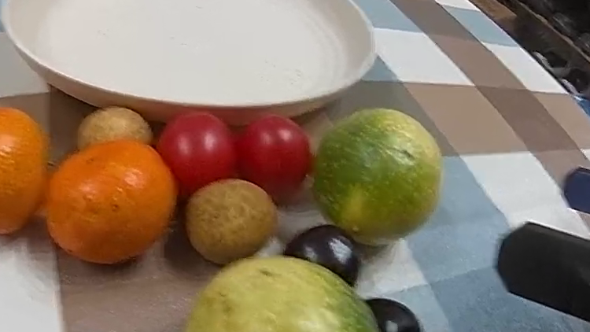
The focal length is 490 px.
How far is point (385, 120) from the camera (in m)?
0.180
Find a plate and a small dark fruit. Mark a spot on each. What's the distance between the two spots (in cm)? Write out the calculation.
Plate: at (160, 25), depth ≈ 28.0 cm
Small dark fruit: at (326, 245), depth ≈ 16.8 cm
Difference across the image ≈ 15.6 cm
Depth difference = 28.0 - 16.8 = 11.2 cm
Distance = √(difference across the image² + depth difference²) = √(15.6² + 11.2²) = 19.2 cm
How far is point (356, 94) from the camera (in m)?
0.283
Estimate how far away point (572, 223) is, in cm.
25.5
